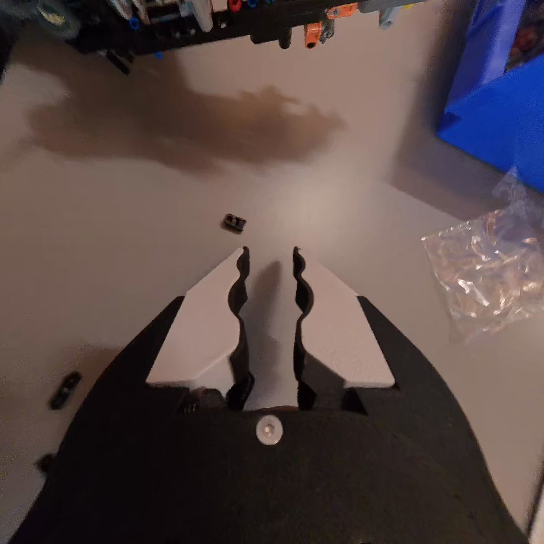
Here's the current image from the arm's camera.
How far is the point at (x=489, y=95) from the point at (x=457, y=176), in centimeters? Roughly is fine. Just about 7 centimeters.
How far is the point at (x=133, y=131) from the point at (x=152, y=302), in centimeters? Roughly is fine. Just about 12 centimeters.
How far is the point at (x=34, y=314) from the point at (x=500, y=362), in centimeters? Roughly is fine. Just about 37 centimeters.
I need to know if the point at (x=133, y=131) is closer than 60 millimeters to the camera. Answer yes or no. No.
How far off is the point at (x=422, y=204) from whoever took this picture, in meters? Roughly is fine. It's roughly 0.19 meters from the lens.
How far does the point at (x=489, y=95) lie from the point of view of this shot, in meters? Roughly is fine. That's 0.15 meters.
